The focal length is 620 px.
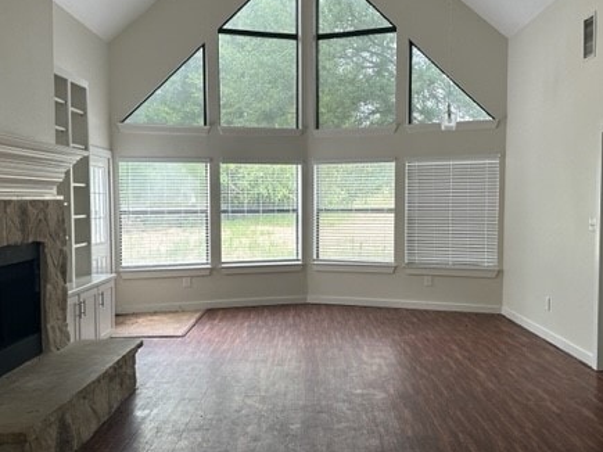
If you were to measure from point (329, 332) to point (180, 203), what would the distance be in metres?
2.63

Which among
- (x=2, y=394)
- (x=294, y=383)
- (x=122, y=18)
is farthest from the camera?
(x=122, y=18)

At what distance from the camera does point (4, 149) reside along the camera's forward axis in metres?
3.51

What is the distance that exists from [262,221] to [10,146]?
4794 millimetres

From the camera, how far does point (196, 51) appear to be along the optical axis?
784 cm

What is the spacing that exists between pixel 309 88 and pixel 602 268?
4.44 meters

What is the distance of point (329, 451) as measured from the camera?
352 centimetres

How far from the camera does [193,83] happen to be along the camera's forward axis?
7.89 m

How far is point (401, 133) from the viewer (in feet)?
26.0

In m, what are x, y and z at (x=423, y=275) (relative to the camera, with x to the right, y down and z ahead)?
(1.55, 0.63, 7.91)

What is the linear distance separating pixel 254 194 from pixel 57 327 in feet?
13.4

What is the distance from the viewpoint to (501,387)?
4704 mm

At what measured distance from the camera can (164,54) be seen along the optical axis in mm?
7723

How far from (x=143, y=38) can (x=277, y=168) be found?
7.59 ft

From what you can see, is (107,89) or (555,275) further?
(107,89)

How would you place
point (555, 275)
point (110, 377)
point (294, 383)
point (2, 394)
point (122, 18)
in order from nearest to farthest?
point (2, 394)
point (110, 377)
point (294, 383)
point (555, 275)
point (122, 18)

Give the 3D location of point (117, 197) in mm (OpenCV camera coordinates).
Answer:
(-2251, -345, 7599)

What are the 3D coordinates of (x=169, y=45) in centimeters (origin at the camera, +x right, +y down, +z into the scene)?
(-163, -224, 773)

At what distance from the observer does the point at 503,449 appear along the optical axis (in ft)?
11.6

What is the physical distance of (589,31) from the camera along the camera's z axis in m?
5.38

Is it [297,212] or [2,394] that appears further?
[297,212]

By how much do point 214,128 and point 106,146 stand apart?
1.34 meters

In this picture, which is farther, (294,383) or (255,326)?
(255,326)
